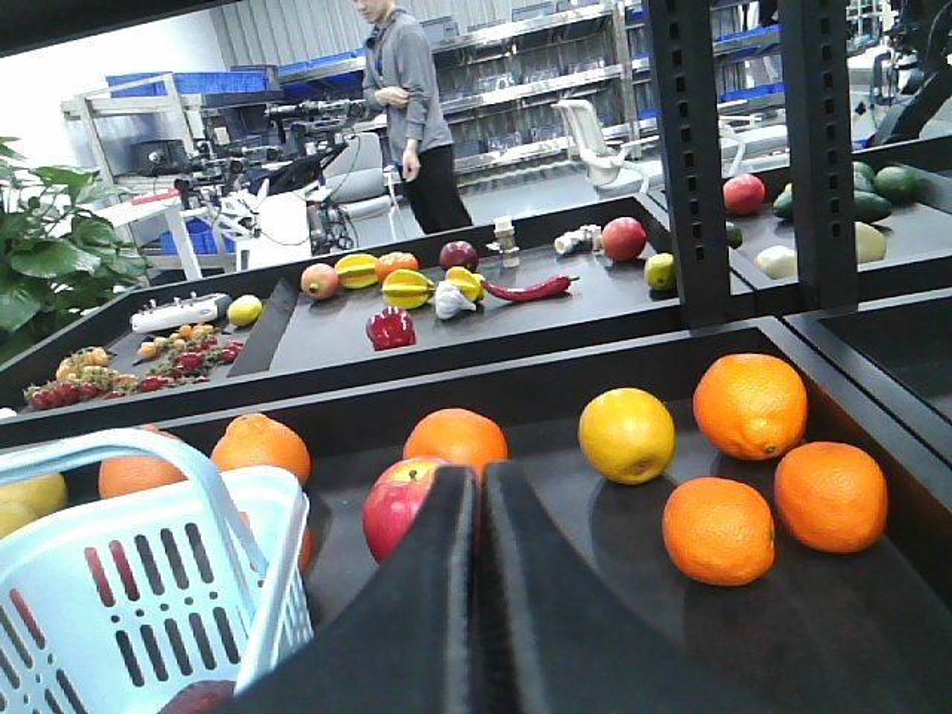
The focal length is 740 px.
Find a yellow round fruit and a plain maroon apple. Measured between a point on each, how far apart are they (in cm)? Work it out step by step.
Yellow round fruit: pixel (626, 424), depth: about 63.9 cm
Plain maroon apple: pixel (397, 491), depth: about 58.8 cm
Offset in the image plane: about 19.8 cm
Depth offset = 63.9 - 58.8 = 5.1 cm
Straight-line distance = sqrt(offset in the image plane^2 + depth offset^2) = sqrt(19.8^2 + 5.1^2) = 20.4 cm
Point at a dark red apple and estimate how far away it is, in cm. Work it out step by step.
Location: (457, 252)
Edges: (439, 255), (478, 255)
Span in the image = 478 - 439 = 39 px
Physical span: about 7.7 cm
Distance = focal length * physical span / span in the image = 740 * 7.7 / 39 = 146.1 cm
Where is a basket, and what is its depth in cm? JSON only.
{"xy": [146, 594], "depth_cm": 50.3}
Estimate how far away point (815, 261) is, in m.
0.785
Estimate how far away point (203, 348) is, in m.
1.294
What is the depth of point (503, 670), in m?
0.080
